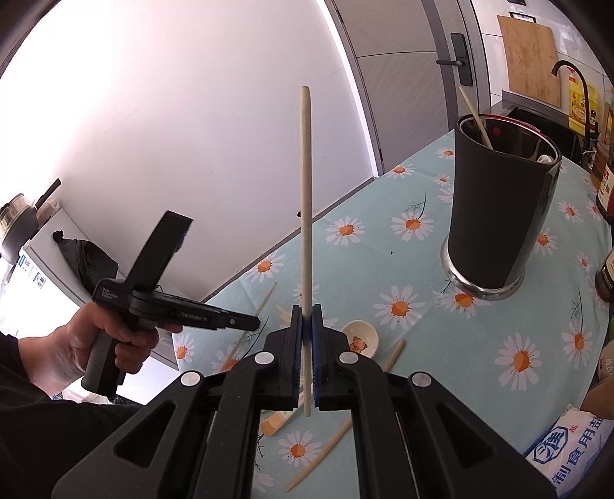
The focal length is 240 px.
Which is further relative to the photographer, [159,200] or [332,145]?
[332,145]

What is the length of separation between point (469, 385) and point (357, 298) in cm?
16.2

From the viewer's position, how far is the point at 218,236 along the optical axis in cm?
146.0

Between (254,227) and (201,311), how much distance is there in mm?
1423

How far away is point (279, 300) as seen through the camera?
302 millimetres

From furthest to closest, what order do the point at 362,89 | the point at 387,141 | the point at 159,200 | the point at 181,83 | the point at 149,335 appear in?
the point at 387,141
the point at 362,89
the point at 159,200
the point at 181,83
the point at 149,335

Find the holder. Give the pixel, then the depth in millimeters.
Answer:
(499, 215), 139 millimeters

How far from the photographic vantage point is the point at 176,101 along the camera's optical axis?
0.904 meters

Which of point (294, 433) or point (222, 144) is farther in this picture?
point (222, 144)

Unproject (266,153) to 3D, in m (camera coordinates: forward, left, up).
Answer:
(1.338, 0.231, 0.622)

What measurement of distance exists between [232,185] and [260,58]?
0.807m

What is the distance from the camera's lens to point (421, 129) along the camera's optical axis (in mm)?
1163

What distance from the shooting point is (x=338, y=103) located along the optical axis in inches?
53.72

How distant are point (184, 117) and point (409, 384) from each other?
137.3cm

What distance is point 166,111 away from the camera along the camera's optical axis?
907 millimetres

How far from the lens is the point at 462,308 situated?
20.6cm

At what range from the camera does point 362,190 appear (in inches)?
15.68

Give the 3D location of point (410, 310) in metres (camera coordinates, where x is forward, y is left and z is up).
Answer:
(0.230, -0.115, -0.060)
